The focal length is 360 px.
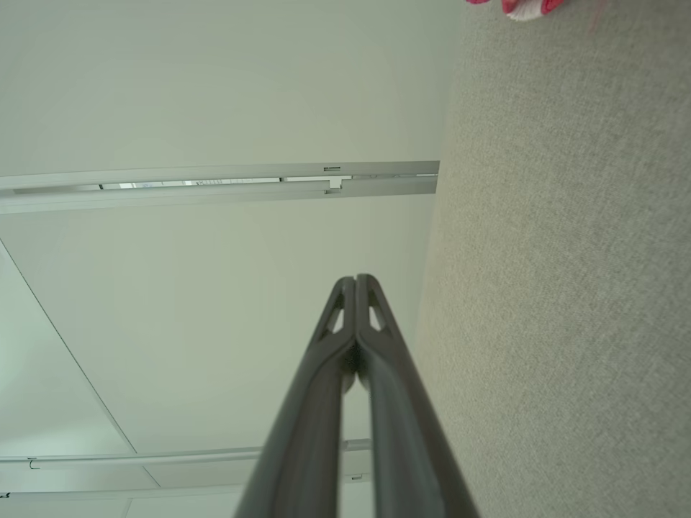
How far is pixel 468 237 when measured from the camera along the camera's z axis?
31.1 centimetres

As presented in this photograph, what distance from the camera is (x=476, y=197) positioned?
297 millimetres

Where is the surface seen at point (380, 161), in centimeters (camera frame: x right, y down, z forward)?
(7.5, -20.2, 74.2)

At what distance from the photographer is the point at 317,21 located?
593 mm

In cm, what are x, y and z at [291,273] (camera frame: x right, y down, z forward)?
(-12.4, 3.4, 84.8)

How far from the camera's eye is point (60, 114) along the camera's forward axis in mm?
627

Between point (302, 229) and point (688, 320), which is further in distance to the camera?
point (302, 229)

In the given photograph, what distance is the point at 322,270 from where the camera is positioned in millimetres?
855

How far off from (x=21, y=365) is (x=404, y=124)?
1103mm

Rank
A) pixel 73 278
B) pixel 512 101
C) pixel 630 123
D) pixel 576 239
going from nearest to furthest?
pixel 630 123, pixel 576 239, pixel 512 101, pixel 73 278

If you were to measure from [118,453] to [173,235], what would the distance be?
837 millimetres

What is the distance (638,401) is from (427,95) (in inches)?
25.53

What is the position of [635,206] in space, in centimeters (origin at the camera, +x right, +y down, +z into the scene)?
(12.1, -2.2, 14.5)

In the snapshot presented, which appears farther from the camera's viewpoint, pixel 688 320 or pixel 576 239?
pixel 576 239

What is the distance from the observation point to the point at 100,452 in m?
1.10

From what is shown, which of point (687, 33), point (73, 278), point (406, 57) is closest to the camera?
point (687, 33)

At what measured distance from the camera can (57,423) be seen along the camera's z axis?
3.318 feet

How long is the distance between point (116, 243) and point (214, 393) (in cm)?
51.1

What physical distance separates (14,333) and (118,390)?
0.29 meters

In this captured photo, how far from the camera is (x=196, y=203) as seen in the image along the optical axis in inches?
28.77

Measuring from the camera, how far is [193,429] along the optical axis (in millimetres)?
1096

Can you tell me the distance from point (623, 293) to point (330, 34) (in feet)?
2.04

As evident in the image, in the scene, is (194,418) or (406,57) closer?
(406,57)
